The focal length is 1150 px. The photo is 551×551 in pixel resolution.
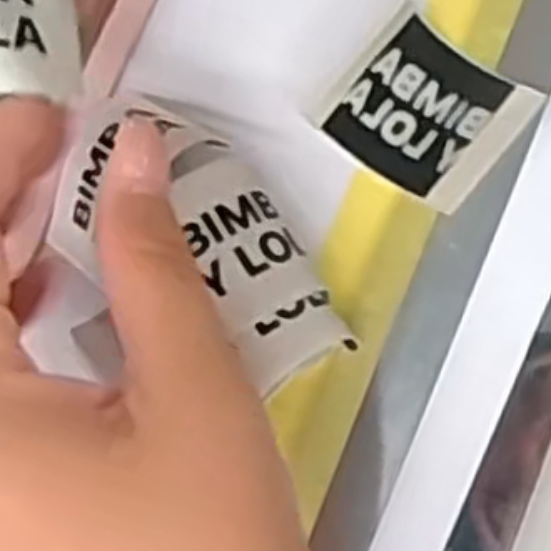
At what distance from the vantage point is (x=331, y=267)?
11.80 inches

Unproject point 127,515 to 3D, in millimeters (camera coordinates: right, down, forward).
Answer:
(-26, 41, 201)

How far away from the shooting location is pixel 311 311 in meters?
0.273

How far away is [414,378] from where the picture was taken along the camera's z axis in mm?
292

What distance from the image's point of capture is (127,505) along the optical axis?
0.201 m

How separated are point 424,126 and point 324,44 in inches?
1.43

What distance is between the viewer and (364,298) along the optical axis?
29.6cm

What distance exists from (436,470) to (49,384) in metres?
0.125

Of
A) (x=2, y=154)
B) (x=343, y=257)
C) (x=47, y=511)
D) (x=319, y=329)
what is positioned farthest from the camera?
(x=343, y=257)

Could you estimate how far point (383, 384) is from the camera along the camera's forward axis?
0.955ft

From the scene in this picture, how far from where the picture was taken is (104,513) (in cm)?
20.0

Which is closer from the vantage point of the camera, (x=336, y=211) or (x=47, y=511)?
(x=47, y=511)

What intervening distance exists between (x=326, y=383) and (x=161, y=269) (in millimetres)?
78

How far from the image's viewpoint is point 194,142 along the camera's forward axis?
282 millimetres

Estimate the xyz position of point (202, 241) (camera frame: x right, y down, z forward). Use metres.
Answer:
(-0.017, -0.008, 0.275)

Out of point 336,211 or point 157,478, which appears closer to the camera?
point 157,478

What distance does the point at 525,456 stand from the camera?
0.590 m

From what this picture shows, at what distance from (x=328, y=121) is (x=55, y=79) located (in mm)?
78

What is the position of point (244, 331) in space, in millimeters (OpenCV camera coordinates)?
(-7, 13, 269)

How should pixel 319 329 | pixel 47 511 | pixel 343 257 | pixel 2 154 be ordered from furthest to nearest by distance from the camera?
pixel 343 257, pixel 319 329, pixel 2 154, pixel 47 511

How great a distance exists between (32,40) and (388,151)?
10.1cm

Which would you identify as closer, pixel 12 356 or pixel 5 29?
pixel 12 356

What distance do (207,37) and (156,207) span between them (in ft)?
0.314
